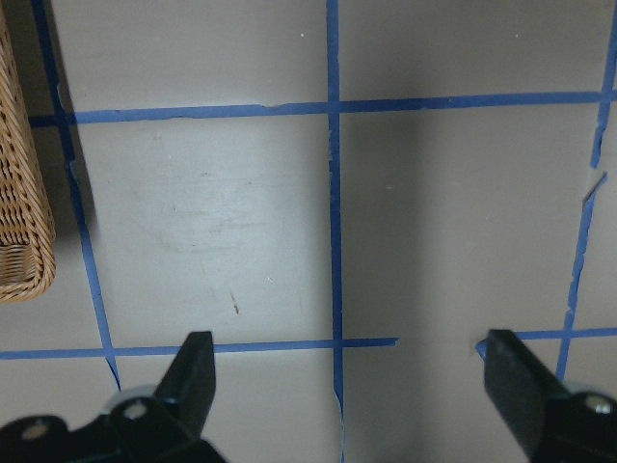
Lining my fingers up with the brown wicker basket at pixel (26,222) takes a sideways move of 254 mm left.
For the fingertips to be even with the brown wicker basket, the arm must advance 208 mm.
